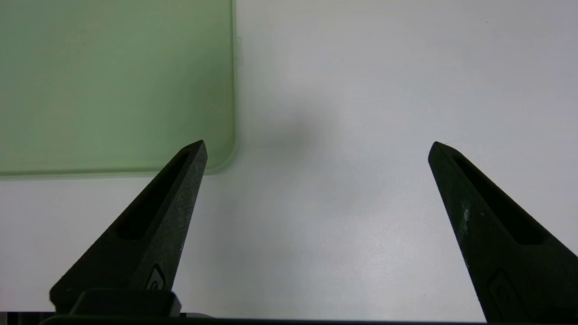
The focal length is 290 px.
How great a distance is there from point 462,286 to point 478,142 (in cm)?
14.0

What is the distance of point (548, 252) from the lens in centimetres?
6.9

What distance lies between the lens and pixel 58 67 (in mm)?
311

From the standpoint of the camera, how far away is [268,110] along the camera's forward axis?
29.8 cm

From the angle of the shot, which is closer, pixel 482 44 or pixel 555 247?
pixel 555 247

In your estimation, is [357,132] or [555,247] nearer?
[555,247]

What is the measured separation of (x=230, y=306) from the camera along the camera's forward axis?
292mm

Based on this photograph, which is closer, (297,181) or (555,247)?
(555,247)

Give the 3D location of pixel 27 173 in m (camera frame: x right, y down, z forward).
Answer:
(-0.280, 0.009, 0.308)

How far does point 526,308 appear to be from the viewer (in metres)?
0.065

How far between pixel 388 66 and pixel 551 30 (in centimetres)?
16.1

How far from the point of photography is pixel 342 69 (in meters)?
0.295

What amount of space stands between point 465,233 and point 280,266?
22.4 cm

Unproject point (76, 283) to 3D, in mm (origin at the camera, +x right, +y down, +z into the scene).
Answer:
(-45, 25, 61)

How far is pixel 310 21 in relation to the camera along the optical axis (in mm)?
299

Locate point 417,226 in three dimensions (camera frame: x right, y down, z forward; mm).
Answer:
(122, 60, 284)

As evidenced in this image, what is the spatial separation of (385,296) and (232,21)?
12.46 inches

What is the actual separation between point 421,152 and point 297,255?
0.158 m

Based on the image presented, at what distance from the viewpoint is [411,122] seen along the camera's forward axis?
28.9 centimetres

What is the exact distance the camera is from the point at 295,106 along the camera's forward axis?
0.296m

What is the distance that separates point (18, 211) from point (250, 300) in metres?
0.265
